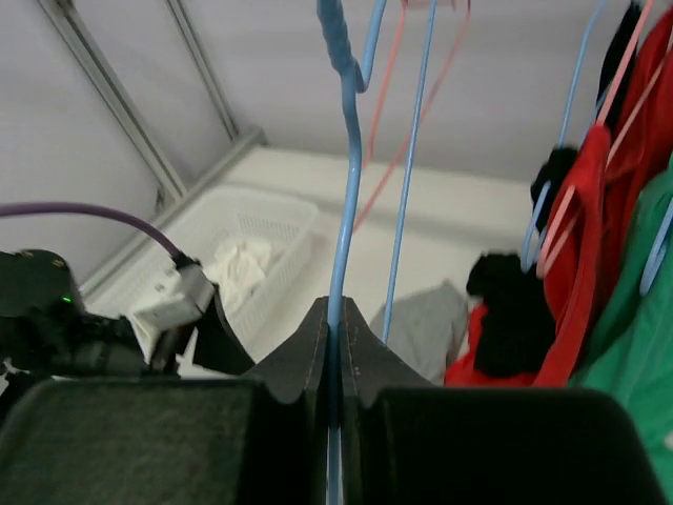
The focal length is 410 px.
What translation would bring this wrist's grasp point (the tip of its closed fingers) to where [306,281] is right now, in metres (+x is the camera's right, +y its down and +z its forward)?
(-0.054, 0.025, 0.585)

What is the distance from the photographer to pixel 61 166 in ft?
2.570

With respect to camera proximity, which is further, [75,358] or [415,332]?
[415,332]

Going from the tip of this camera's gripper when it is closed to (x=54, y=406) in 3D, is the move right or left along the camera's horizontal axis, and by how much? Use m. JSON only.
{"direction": "left", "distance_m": 0.022}

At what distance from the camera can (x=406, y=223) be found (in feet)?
2.560

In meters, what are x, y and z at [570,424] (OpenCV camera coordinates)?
(0.018, 0.013, 0.032)

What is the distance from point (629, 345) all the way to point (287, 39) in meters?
0.826

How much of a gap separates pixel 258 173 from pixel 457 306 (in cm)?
61.7

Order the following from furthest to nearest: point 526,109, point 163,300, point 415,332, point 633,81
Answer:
point 526,109, point 415,332, point 633,81, point 163,300

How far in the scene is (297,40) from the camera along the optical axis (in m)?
0.846

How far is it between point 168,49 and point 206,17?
0.115 m

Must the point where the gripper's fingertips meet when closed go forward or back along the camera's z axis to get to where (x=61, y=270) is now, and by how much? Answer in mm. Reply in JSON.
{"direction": "forward", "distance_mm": 144}

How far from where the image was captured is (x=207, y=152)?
3.599ft

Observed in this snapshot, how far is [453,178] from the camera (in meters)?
0.842

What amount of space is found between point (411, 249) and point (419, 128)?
0.931 feet

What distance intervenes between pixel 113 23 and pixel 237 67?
26.9 centimetres

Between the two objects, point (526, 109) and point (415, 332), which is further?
point (526, 109)

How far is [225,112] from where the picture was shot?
1101 millimetres

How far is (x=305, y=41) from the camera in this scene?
838 mm

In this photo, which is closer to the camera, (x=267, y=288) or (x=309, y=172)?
(x=267, y=288)

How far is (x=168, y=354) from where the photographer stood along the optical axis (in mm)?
320

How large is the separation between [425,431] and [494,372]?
48.7cm

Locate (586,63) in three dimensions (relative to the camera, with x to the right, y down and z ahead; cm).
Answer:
(37.9, -29.6, 61.9)

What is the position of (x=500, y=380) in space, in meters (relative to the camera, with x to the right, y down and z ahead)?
(0.185, 0.140, 0.466)

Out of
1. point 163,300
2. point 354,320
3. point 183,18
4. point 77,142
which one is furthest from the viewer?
point 183,18

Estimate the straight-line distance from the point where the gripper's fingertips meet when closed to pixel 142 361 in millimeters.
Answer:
242

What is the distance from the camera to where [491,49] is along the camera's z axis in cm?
67.2
